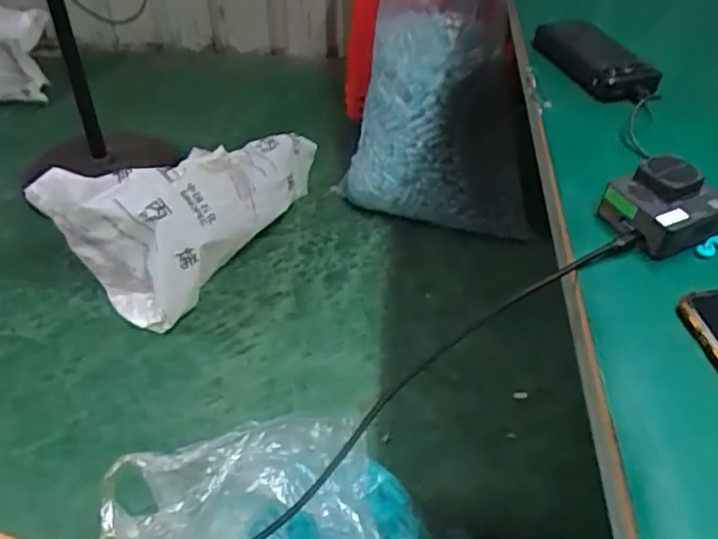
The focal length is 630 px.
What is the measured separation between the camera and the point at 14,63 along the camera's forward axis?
196.1cm

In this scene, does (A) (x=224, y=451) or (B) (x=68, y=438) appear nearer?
(A) (x=224, y=451)

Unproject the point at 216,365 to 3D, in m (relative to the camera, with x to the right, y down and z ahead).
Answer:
(-0.297, 0.200, 1.309)

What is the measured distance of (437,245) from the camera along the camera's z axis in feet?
4.962

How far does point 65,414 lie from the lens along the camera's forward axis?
1.217 metres

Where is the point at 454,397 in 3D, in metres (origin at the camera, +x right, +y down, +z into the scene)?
(0.189, 0.253, 1.235)

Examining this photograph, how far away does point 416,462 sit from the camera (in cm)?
115.0

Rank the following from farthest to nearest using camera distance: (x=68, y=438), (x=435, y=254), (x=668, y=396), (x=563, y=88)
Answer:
(x=435, y=254)
(x=68, y=438)
(x=563, y=88)
(x=668, y=396)

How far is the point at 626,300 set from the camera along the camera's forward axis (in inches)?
18.29

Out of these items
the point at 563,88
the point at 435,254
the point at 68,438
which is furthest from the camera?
the point at 435,254

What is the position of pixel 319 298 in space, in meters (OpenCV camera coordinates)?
(-0.088, 0.064, 1.408)

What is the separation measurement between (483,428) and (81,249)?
905mm

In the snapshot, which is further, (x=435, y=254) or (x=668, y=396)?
(x=435, y=254)

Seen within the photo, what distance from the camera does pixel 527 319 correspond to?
49.45 inches

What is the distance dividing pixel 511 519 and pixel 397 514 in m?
0.335

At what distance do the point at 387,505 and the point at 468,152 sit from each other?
0.791 m

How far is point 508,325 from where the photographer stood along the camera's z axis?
1.258 m

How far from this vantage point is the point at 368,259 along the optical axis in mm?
1508

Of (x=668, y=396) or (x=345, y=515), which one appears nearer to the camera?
(x=668, y=396)

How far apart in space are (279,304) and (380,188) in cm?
37.9

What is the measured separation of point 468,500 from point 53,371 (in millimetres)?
871

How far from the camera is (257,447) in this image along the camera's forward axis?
0.705m

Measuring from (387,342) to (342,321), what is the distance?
11.3cm
